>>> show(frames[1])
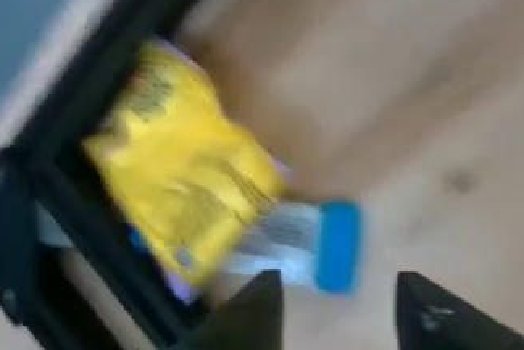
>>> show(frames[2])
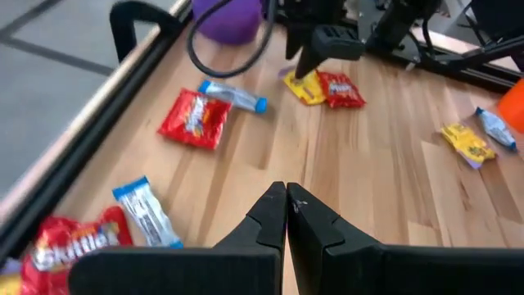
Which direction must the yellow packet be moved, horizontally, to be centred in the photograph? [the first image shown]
right
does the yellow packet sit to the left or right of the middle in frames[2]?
right
